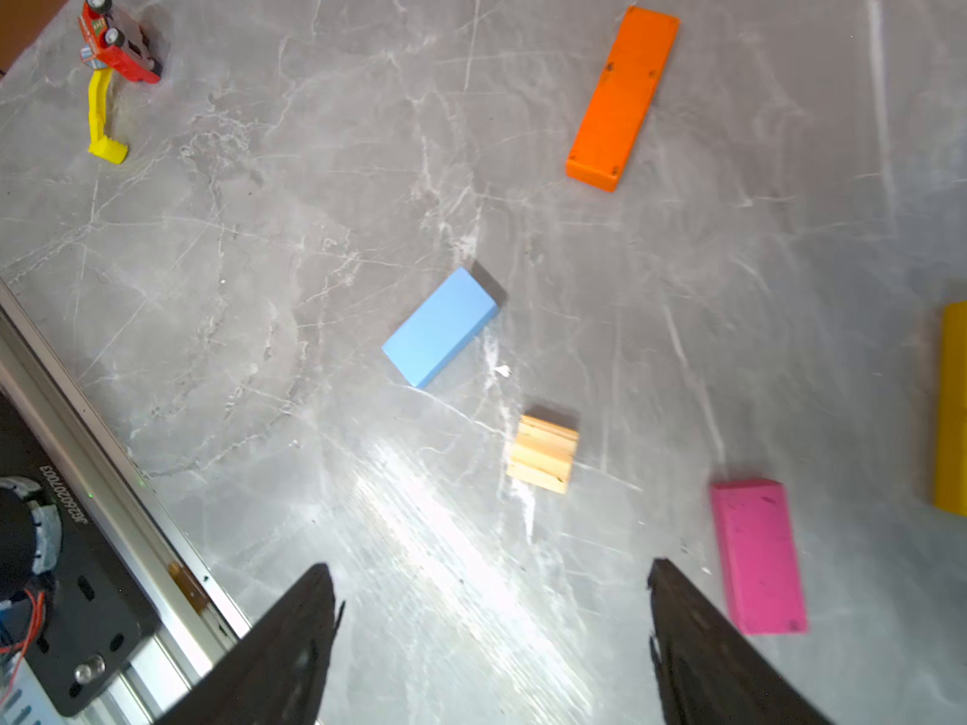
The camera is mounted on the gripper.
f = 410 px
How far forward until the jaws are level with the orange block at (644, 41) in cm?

19.7 cm

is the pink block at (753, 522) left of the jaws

no

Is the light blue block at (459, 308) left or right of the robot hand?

left

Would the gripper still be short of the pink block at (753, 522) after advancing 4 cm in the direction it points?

yes

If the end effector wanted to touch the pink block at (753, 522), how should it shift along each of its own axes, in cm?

right: 11.8 cm, down: 5.9 cm, forward: 7.2 cm

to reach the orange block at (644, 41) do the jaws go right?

yes

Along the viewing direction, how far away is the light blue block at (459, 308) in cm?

21.3 cm

